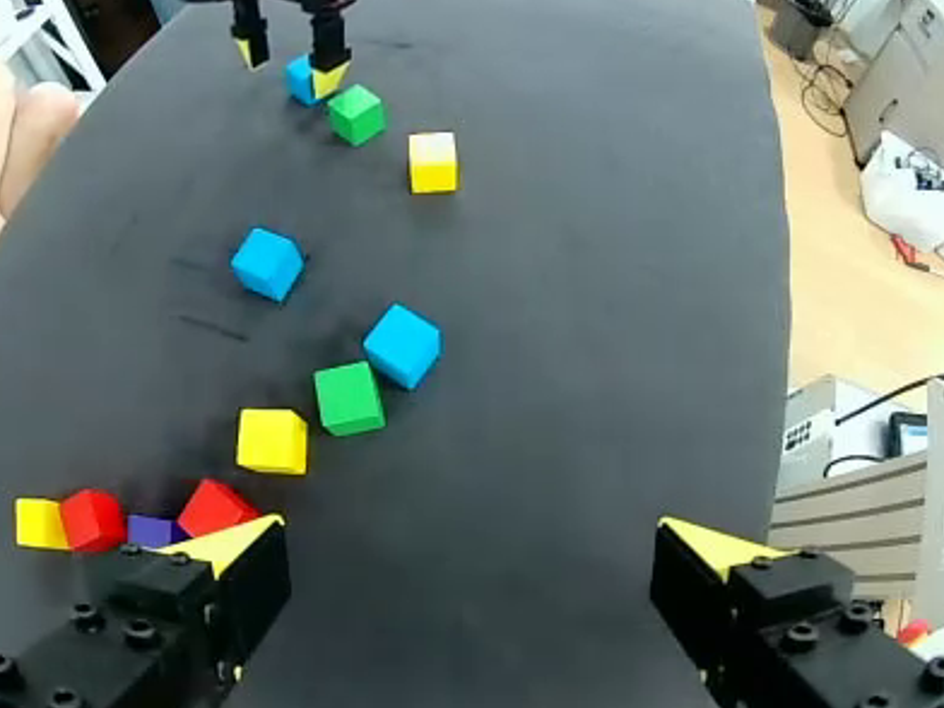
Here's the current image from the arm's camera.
Operator: So how far away from us is the green cube at (345, 388) in this picture?
Robot: around 0.257 metres
Operator: Judging by the image, how wide do you think the green cube at (345, 388) is?
Robot: around 0.033 metres
Operator: What's the minimum gripper opening that fits around the blue cube at (405, 343)?
Robot: around 0.035 metres
Operator: Depth reading at the blue cube at (405, 343)?
Robot: around 0.267 metres
